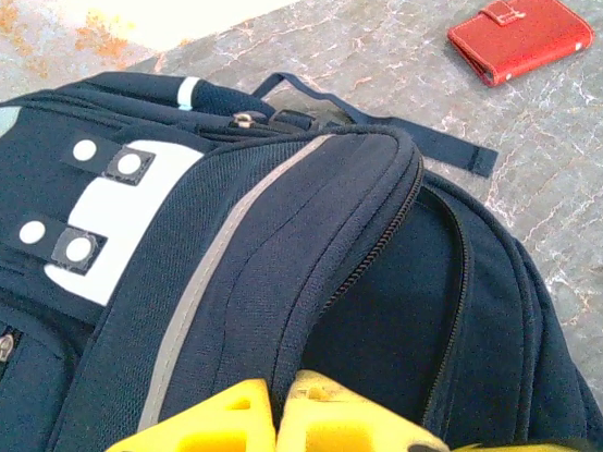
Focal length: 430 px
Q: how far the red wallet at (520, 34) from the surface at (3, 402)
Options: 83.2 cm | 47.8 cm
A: 47.8 cm
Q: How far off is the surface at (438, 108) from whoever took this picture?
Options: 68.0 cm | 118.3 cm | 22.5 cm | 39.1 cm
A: 39.1 cm
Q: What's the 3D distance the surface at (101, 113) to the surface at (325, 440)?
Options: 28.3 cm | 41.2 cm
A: 28.3 cm
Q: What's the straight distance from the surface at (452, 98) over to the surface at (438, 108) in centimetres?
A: 1.7 cm
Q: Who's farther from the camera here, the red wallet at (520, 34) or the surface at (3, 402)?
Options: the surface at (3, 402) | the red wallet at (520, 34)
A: the red wallet at (520, 34)
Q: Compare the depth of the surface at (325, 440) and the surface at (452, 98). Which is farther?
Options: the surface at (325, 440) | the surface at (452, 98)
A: the surface at (452, 98)
